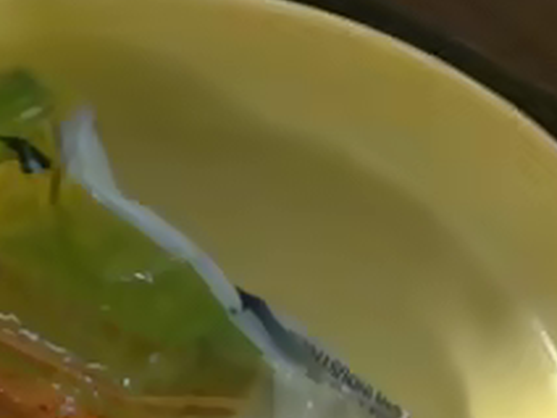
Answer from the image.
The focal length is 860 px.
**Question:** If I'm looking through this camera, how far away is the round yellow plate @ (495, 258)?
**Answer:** 4.5 inches

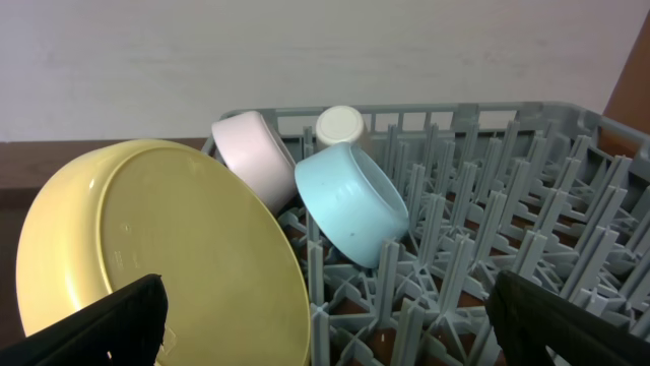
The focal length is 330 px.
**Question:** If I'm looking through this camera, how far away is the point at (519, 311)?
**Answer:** 3.2 inches

